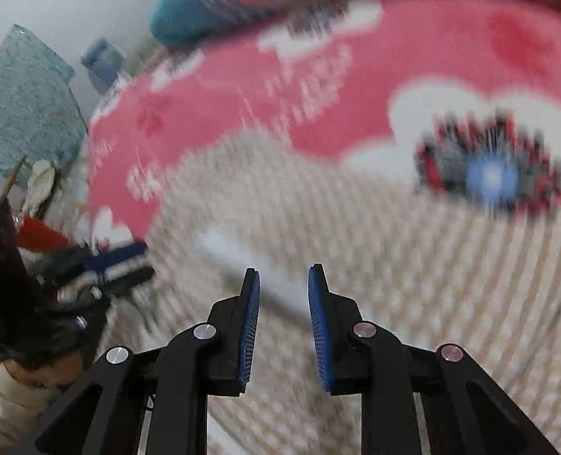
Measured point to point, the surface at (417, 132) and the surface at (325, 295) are 8 inches apart.
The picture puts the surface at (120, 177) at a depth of 20 inches.
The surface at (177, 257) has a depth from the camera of 10 inches.
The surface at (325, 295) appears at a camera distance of 4 inches.
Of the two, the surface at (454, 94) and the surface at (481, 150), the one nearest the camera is the surface at (481, 150).
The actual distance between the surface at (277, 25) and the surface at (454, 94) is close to 17 inches.
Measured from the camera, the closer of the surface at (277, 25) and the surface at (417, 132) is the surface at (417, 132).
